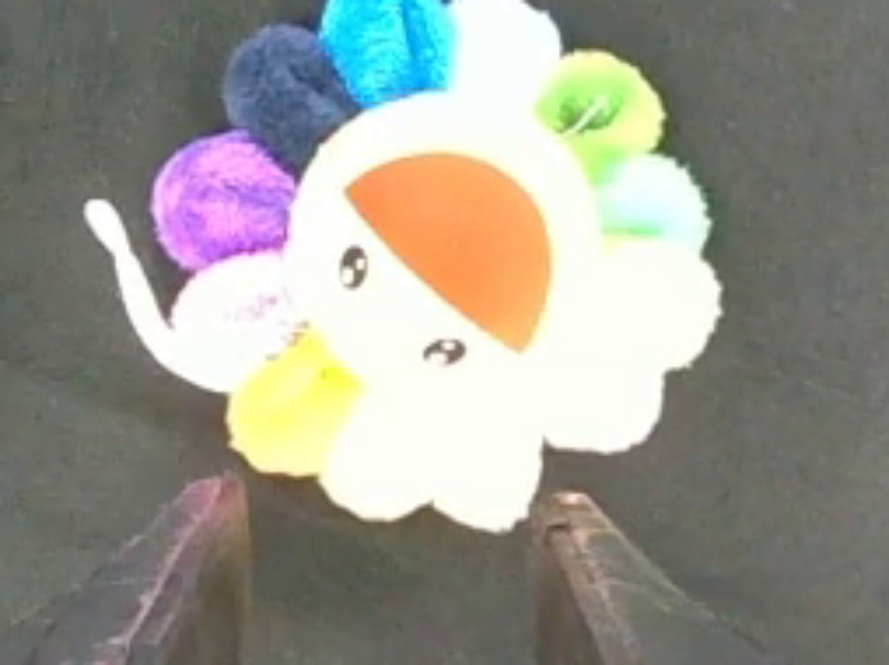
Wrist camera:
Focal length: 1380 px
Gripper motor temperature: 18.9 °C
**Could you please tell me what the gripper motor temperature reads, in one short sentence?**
The gripper motor temperature reads 18.9 °C.

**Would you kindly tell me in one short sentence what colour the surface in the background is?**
The background surface is dark grey.

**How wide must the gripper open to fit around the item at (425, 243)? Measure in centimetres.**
7.0

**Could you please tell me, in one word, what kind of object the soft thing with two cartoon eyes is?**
Plush

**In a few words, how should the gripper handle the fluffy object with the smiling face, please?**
Grip it gently; it looks soft.

